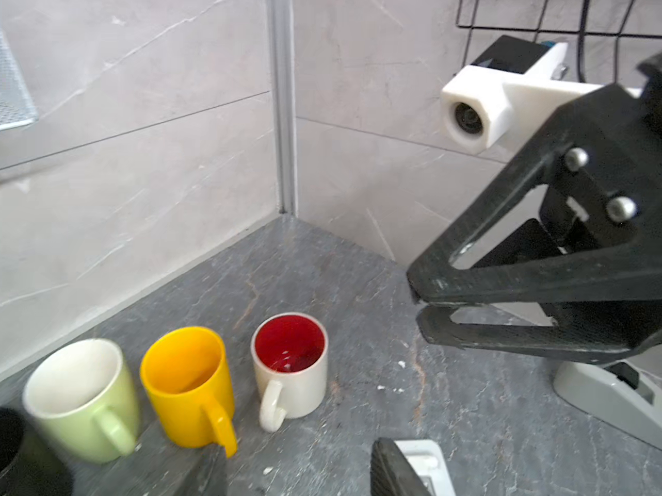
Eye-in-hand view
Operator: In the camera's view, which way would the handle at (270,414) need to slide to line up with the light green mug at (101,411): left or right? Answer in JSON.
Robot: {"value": "left"}
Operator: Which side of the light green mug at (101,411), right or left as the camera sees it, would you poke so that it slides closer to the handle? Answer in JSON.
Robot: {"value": "left"}
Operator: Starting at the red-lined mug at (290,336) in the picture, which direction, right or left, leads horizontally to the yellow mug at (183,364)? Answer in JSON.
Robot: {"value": "left"}
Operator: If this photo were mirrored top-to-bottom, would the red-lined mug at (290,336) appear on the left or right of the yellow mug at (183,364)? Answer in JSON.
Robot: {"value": "right"}
